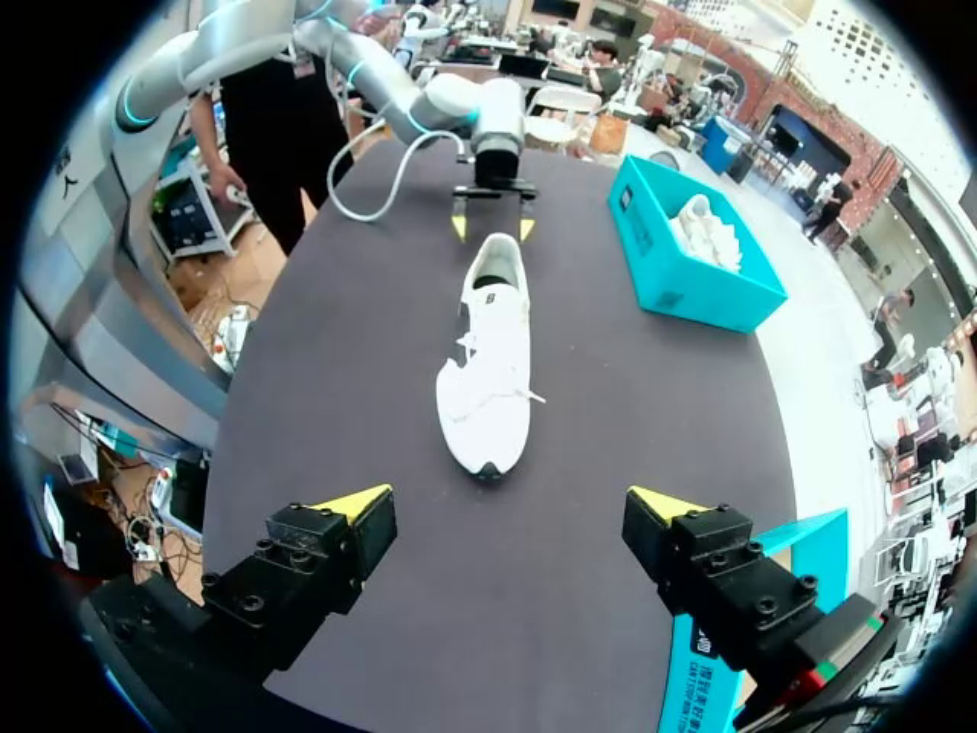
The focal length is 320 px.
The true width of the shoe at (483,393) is 10cm.
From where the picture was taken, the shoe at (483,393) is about 33cm away.
